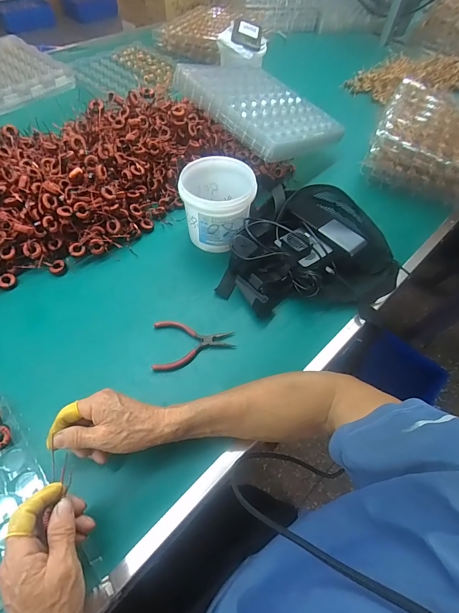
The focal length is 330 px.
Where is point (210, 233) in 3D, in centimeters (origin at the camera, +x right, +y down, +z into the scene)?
(-3.3, -12.5, 57.4)

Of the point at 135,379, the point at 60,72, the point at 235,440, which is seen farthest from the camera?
the point at 60,72

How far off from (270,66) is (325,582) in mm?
1309

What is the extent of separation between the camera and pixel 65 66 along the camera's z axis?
3.073 ft

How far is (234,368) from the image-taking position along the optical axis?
0.492 metres

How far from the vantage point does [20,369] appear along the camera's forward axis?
478 mm

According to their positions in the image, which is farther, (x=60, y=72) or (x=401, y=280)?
(x=60, y=72)

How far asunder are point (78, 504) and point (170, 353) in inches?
8.47

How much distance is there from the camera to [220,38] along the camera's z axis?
81.0cm

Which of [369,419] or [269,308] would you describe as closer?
[369,419]

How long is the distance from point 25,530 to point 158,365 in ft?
0.747

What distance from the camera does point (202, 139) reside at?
692 mm

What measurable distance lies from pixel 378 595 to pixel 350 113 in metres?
0.938

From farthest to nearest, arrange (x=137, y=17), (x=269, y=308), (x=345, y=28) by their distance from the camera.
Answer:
(x=137, y=17), (x=345, y=28), (x=269, y=308)

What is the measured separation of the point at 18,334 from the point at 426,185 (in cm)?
80.7

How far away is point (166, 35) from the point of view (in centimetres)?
102.0

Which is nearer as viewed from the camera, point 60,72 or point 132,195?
point 132,195

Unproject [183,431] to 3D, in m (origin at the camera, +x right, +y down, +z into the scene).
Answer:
(-0.054, 0.147, 0.392)

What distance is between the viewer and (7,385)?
1.504 ft

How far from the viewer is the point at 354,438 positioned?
12.20 inches

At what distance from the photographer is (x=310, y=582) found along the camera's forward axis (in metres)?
0.245

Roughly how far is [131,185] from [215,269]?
238 mm

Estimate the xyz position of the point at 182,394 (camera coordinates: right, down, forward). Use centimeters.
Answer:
(-6.3, 11.9, 45.4)
